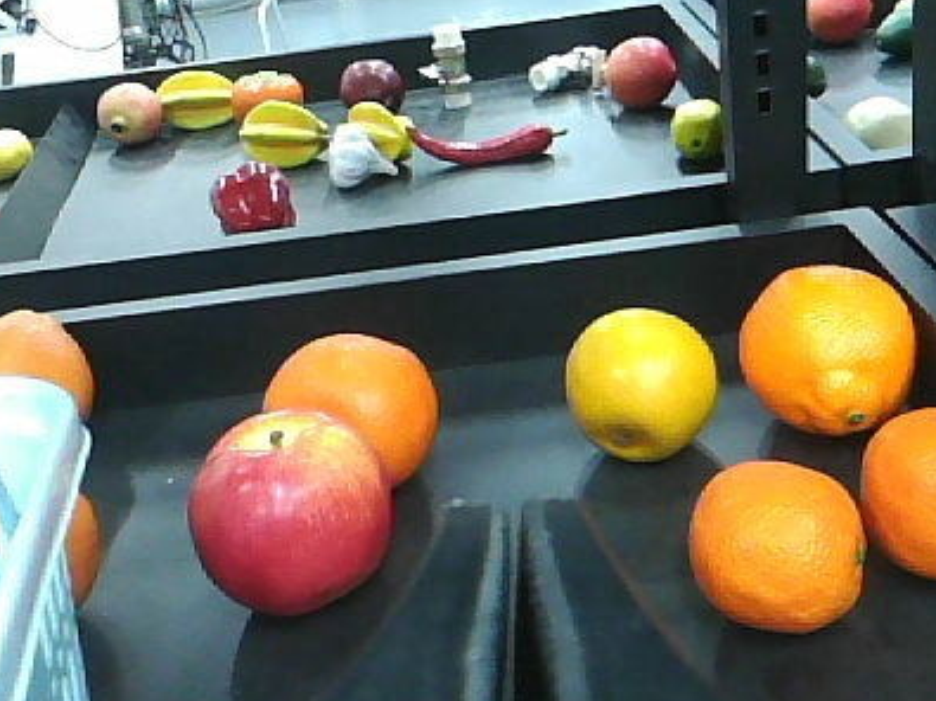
I'd like to know the width of the apple seen at 290,498.
Answer:
Approx. 9.2 cm.
